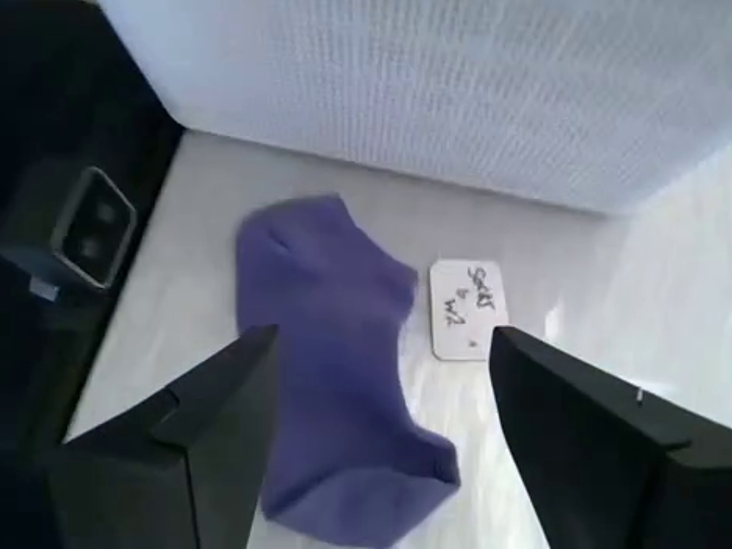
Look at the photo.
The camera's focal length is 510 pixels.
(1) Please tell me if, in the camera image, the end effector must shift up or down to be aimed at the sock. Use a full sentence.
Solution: In the camera picture, the jaws need to travel toward the sock by going down.
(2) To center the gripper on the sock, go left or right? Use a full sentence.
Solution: In the photo, the sock is found to the left of the gripper.
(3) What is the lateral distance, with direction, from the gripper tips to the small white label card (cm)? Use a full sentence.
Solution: Seen from the wrist camera, the small white label card is offset from the fingertips by 5.0 cm to the right.
